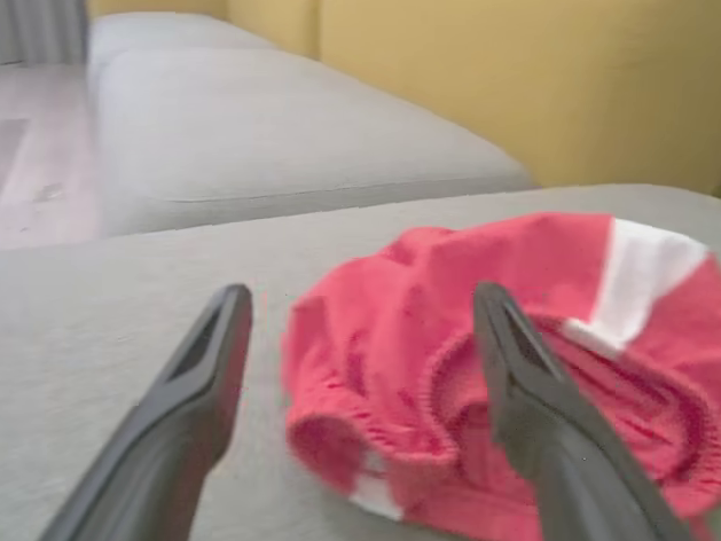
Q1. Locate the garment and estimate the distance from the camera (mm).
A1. (x=405, y=335), 209 mm

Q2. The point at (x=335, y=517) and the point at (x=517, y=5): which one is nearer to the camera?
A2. point at (x=335, y=517)

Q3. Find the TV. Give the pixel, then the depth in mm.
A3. Not in this picture

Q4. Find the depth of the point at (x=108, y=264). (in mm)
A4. 367

